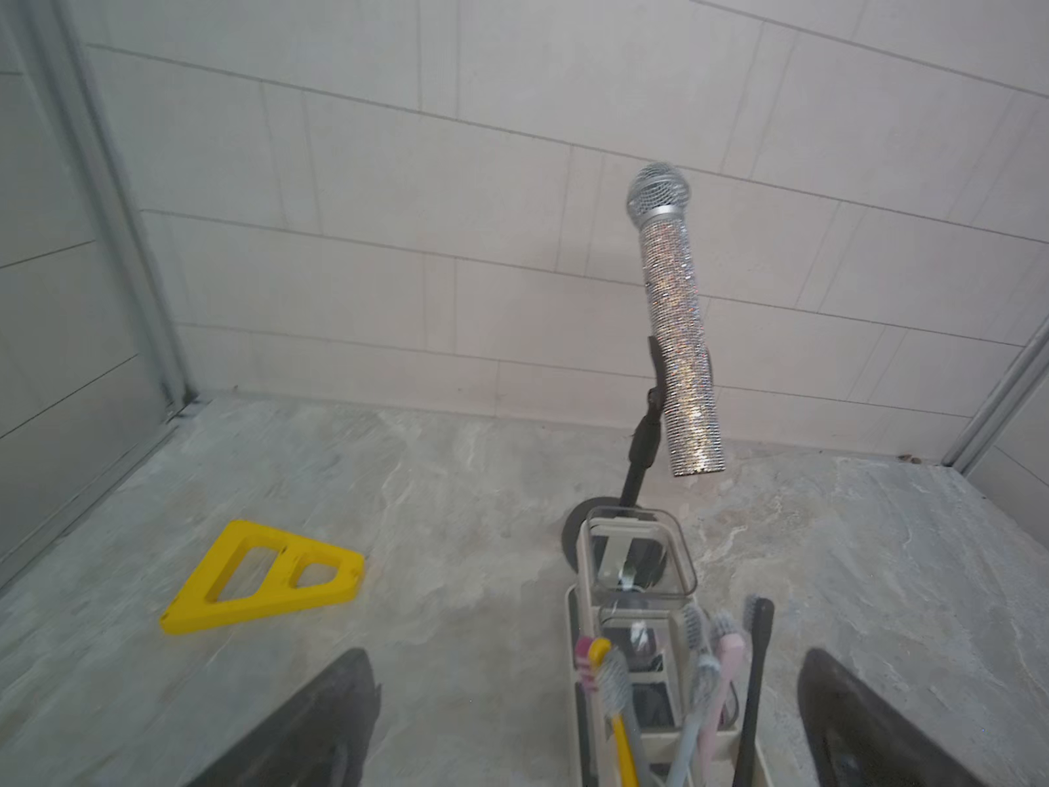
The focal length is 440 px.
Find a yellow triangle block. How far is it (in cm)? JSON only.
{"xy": [196, 610], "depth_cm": 32.1}
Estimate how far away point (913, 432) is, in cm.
71.3
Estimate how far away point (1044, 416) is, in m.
0.640
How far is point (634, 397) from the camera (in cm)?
63.3
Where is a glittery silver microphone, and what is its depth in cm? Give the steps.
Location: (659, 187)
Opposite edges: (654, 163), (693, 473)
Apparent size = √((693 − 654)² + (473 − 163)²) = 312 px
Physical size ≈ 21.4 cm
Distance from the camera = focal length × physical size / apparent size = 440 × 21.4 / 312 = 30.2 cm
